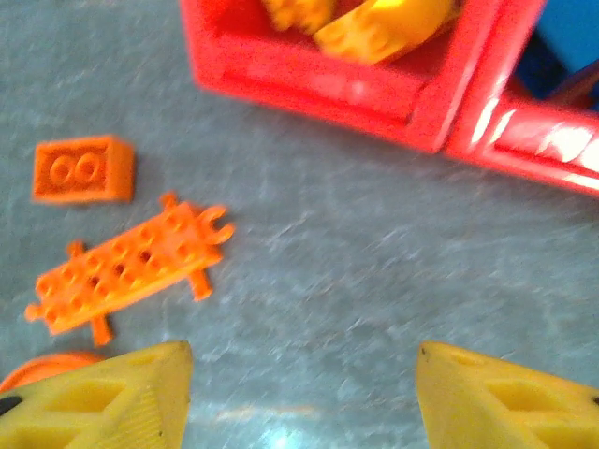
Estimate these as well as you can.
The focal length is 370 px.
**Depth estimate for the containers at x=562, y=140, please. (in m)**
0.130m

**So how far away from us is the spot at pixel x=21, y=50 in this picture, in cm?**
24.0cm

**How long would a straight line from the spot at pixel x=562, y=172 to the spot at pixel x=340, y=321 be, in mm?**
113mm

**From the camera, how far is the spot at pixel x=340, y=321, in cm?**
17.9cm

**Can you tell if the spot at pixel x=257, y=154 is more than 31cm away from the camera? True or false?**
false

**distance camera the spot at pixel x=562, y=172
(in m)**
0.137m

